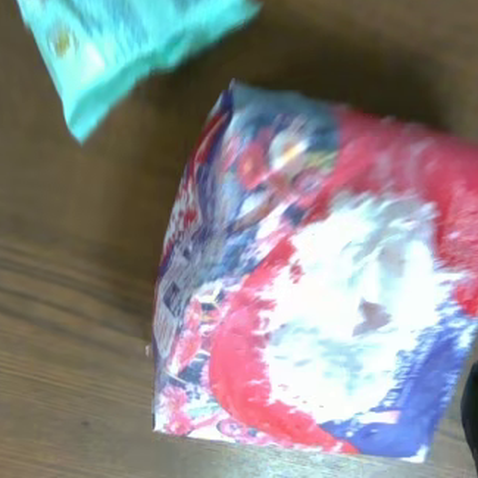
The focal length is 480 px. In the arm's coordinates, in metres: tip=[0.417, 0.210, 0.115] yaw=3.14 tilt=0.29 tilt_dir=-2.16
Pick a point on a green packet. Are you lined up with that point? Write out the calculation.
Green packet: pixel (125, 8)
Where the gripper would land: (184, 271)
Offset right in the picture: about -0.018 m
Offset up in the picture: about 0.086 m
Picture right, in the arm's axes = (cos(yaw), sin(yaw)) = (cos(3.14), sin(3.14)) = (-1.000, 0.002)
Picture up, in the arm's axes = (-sin(yaw), cos(yaw)) = (-0.002, -1.000)
Move = offset right * picture right + offset up * picture up = -0.018 * (-1.000, 0.002) + 0.086 * (-0.002, -1.000) = (0.018, -0.086) m
New position = tip + move = (0.417, 0.210) + (0.018, -0.086) = (0.435, 0.124) m
Distance to move = sqrt(0.018^2 + (-0.086)^2) = 0.088 m
Lined up (within 0.02 m)? 0.088 >= 0.02, so no
